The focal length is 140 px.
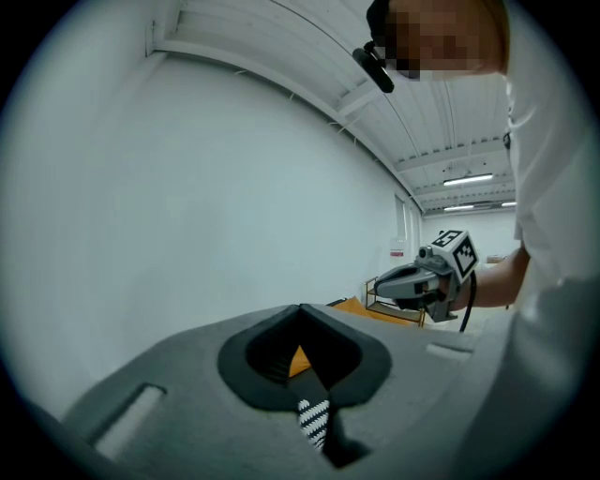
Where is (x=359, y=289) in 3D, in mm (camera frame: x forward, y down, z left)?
(1700, 646, -769)

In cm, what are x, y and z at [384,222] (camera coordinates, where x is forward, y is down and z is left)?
(230.9, -30.2, -151.7)

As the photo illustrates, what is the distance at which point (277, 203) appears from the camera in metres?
1.06

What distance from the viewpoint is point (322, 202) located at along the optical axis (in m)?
1.36

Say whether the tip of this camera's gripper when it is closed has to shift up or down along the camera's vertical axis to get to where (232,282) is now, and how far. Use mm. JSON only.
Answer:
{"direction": "down", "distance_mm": 223}

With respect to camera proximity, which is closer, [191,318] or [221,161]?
[191,318]

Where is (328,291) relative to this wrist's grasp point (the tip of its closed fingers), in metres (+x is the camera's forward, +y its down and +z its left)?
(1.239, 0.463, -0.275)

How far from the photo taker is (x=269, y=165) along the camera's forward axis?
102.9 cm

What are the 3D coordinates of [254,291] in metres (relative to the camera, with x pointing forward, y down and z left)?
(0.910, 0.354, 0.311)

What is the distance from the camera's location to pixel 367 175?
6.655 ft

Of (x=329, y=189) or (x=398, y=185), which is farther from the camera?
(x=398, y=185)

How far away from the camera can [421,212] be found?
5114 millimetres

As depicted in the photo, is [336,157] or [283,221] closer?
[283,221]

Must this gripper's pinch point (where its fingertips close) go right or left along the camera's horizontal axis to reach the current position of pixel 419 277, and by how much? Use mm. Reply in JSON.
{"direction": "right", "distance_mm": 192}

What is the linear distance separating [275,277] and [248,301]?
0.25m

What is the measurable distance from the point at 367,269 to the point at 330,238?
2.924ft

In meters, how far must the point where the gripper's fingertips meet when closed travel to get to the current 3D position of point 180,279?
0.89

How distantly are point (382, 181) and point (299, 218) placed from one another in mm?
2269

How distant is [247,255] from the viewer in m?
0.91

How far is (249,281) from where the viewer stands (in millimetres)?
897

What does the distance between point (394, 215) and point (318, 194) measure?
7.535ft

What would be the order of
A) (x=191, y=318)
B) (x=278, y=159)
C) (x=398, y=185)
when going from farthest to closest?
1. (x=398, y=185)
2. (x=278, y=159)
3. (x=191, y=318)

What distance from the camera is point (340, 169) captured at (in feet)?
5.21

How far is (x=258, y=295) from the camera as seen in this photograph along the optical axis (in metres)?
0.92

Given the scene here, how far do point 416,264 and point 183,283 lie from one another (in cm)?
101.2

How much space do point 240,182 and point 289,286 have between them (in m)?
0.85

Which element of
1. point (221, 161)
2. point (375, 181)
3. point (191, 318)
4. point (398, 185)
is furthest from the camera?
point (398, 185)
